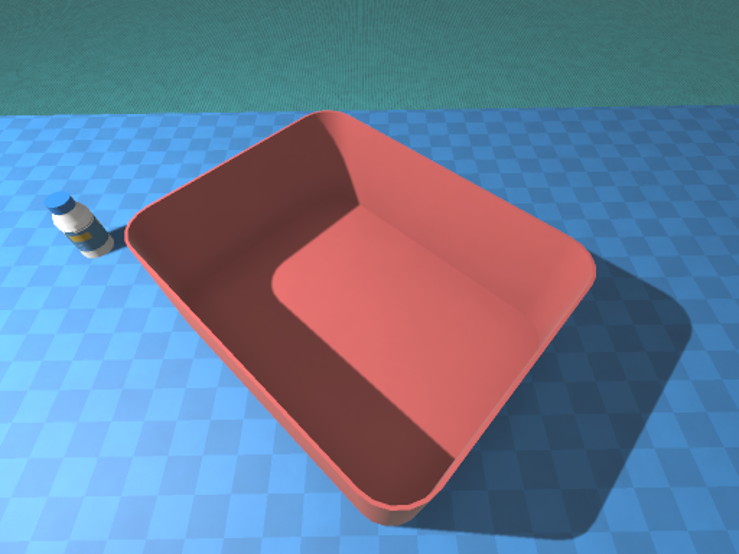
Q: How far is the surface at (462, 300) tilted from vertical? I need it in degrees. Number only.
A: 90
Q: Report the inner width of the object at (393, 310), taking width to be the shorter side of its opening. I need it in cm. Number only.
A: 29.5
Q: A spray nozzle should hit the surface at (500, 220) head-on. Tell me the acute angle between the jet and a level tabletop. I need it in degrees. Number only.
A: 0
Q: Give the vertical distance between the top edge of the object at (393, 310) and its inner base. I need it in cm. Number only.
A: 14.5
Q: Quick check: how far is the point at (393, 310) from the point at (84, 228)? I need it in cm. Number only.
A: 42.2
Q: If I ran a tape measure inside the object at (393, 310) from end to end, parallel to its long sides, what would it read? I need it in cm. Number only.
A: 38.0
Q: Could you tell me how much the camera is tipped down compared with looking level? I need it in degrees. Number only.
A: 55
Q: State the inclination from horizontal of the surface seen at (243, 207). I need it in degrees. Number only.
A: 90
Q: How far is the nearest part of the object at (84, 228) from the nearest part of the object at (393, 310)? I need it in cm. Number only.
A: 15.2
